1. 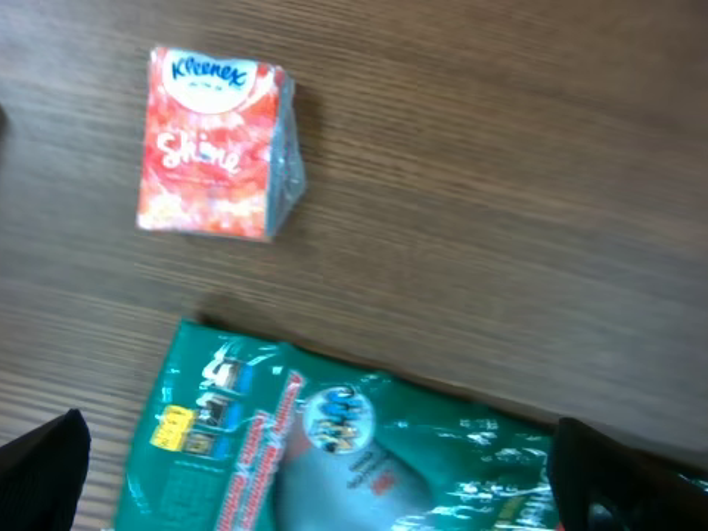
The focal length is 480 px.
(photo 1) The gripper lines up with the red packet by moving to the left.
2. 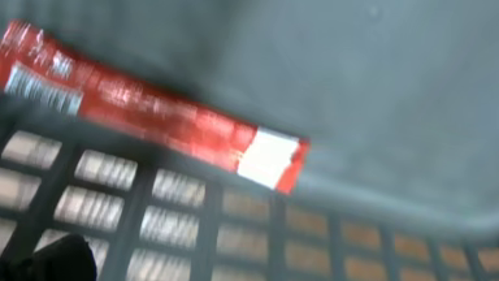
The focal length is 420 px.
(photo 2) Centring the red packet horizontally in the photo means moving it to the right.
